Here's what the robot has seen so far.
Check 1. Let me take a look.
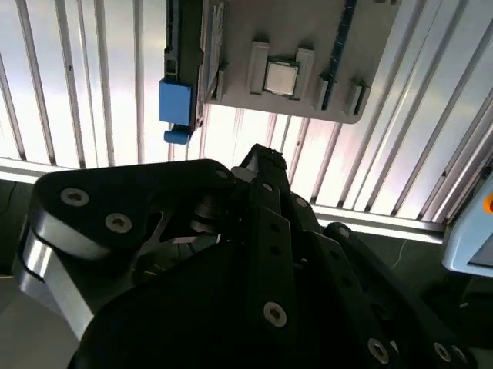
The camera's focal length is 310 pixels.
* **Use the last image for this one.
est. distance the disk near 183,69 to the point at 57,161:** 31.1 cm.
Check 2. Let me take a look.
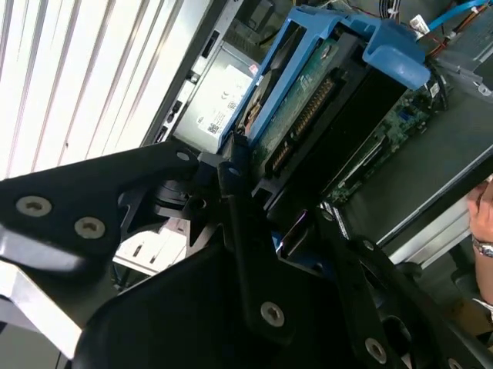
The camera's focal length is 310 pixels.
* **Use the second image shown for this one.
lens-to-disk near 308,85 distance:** 12.0 cm.
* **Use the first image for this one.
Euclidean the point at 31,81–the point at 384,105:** 41.3 cm.
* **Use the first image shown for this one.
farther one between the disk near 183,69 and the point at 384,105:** The point at 384,105.
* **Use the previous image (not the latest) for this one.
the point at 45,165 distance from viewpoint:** 41.2 cm.
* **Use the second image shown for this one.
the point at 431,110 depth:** 46.4 cm.
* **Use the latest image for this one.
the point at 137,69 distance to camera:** 46.3 cm.
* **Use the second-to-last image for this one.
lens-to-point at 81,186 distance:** 7.7 cm.
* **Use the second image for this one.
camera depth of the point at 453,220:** 61.2 cm.
